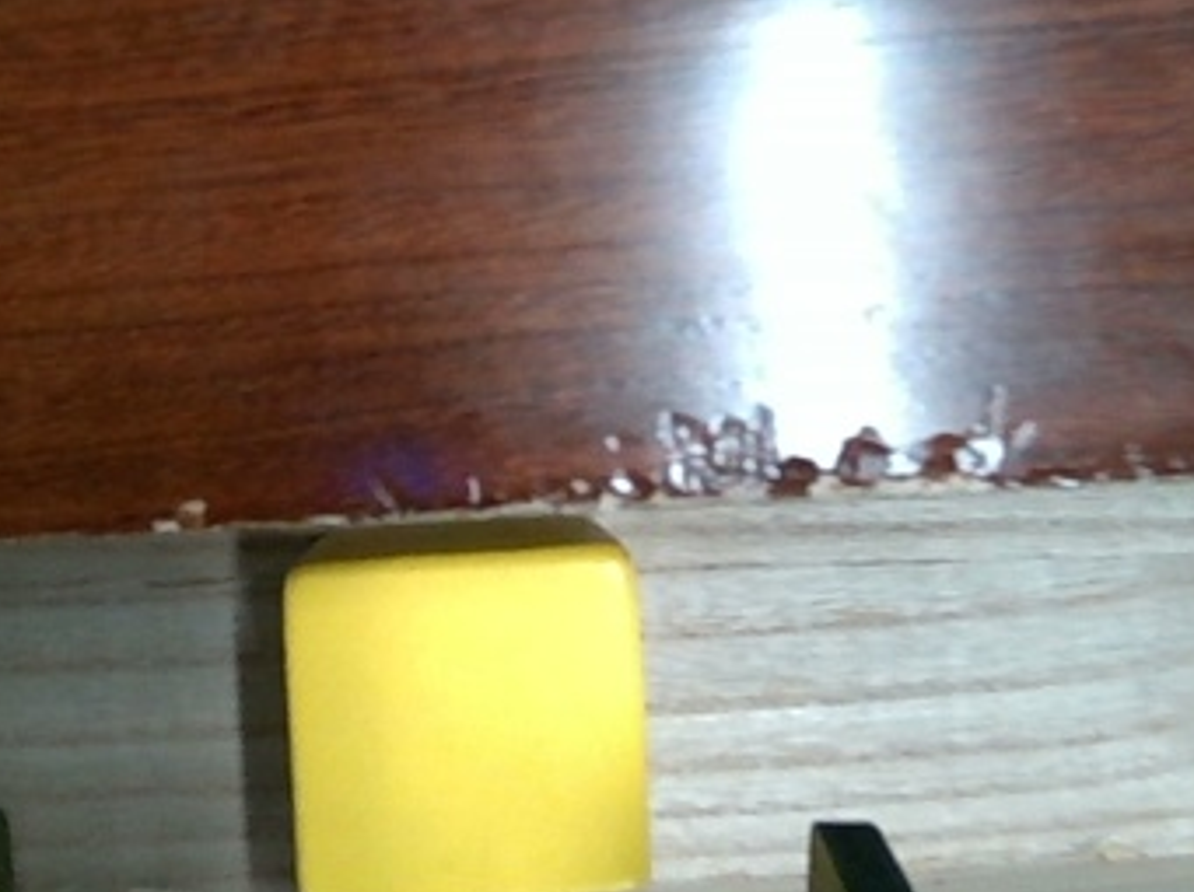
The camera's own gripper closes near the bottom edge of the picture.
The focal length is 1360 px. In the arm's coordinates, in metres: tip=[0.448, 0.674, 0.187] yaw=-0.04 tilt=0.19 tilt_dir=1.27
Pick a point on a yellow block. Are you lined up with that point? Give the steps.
Yellow block: at (470, 652)
Spot straight below the gripper: (425, 808)
Offset right in the picture ~ 0.007 m
Offset up in the picture ~ 0.021 m
Picture right, in the arm's axes = (cos(yaw), sin(yaw)) = (cos(-0.04), sin(-0.04)) = (0.999, -0.040)
Picture up, in the arm's axes = (-sin(yaw), cos(yaw)) = (0.040, 0.999)
Move = offset right * picture right + offset up * picture up = 0.007 * (0.999, -0.040) + 0.021 * (0.040, 0.999) = (0.008, 0.021) m
New position = tip + move = (0.448, 0.674) + (0.008, 0.021) = (0.456, 0.695) m
Distance to move = sqrt(0.008**2 + 0.021**2) = 0.022 m
Lined up (within 0.02 m)? 0.022 >= 0.02, so no
